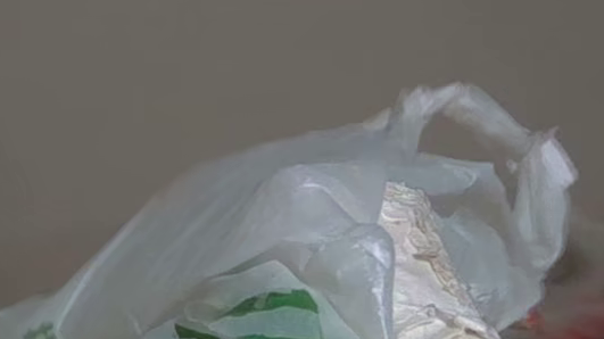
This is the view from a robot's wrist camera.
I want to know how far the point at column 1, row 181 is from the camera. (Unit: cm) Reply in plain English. The depth is 73.7 cm.
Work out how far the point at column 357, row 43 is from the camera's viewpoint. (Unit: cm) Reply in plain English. It's roughly 80.6 cm from the lens.
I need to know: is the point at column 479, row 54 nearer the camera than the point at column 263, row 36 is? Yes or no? no
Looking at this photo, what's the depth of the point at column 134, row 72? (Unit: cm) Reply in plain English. Somewhere near 72.4 cm.
